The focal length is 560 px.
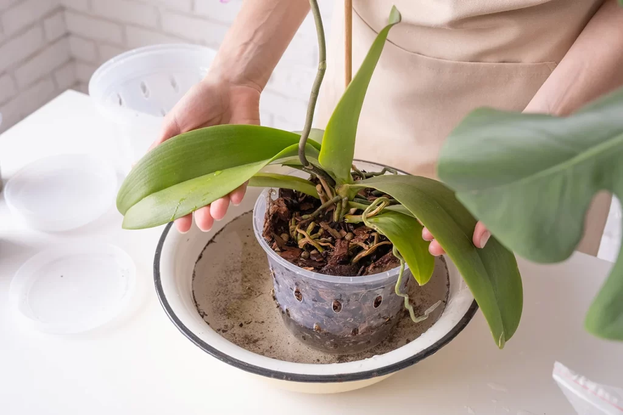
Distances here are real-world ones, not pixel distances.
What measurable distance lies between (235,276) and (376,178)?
24cm

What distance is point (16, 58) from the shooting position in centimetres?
176

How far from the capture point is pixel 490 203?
0.87ft

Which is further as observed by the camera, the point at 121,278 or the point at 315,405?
the point at 121,278

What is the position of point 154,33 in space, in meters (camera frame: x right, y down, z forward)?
(-0.51, -0.56, 1.80)

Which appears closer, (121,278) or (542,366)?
(542,366)

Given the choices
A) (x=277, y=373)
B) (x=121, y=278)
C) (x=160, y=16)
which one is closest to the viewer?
(x=277, y=373)

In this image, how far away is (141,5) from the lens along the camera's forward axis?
5.80 feet

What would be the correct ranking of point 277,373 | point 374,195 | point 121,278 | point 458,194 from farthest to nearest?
point 121,278 > point 374,195 > point 277,373 > point 458,194

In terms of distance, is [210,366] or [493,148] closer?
[493,148]

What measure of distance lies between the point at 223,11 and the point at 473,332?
1.27m

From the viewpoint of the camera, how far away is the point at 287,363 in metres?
0.52

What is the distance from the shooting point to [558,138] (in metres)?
0.28

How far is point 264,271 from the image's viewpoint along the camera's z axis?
710 millimetres

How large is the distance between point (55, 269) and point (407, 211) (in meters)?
0.50

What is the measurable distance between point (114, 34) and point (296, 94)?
70cm

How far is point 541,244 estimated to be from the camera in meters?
0.27

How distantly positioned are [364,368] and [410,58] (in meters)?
0.44

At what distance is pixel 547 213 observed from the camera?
10.6 inches

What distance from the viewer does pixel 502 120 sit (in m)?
0.29

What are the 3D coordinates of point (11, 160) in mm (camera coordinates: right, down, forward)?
(-497, -79, 924)

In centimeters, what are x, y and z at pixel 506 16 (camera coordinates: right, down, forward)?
(24, -23, 68)

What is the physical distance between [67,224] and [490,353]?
59cm
